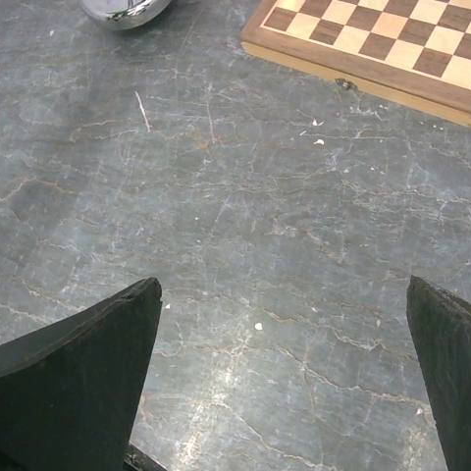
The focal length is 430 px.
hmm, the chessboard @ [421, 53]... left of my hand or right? right
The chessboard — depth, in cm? roughly 43.4 centimetres
